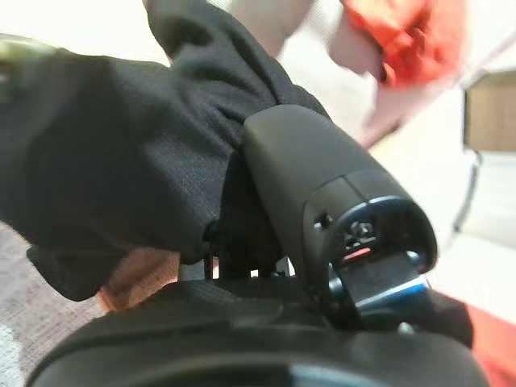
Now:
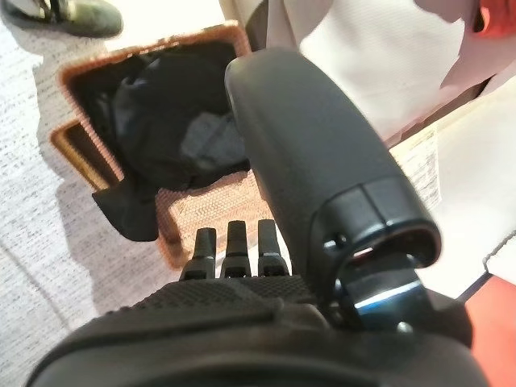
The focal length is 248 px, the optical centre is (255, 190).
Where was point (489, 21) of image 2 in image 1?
[395, 78]
